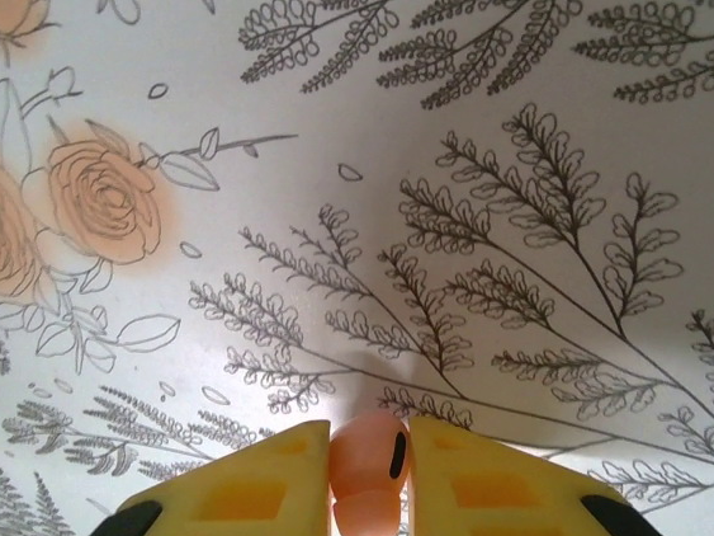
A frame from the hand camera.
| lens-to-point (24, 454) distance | 154 millimetres |
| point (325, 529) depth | 71 millimetres |
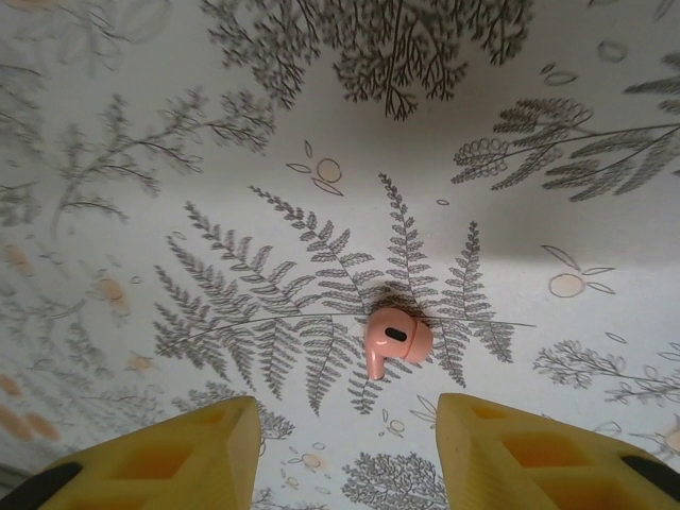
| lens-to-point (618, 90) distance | 89 millimetres |
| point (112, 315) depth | 195 millimetres |
